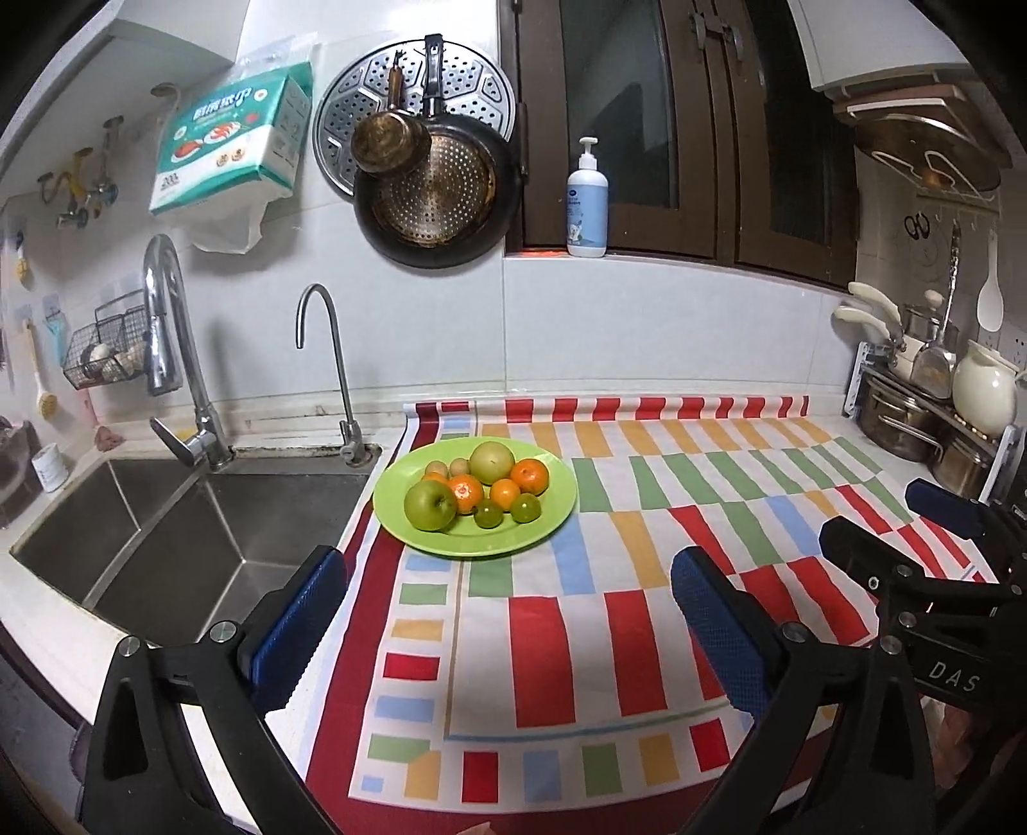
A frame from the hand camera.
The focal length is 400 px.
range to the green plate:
35.6 centimetres.
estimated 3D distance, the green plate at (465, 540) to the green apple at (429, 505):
4.6 centimetres.
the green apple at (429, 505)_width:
5.0 centimetres.
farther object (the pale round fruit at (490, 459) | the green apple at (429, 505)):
The pale round fruit.
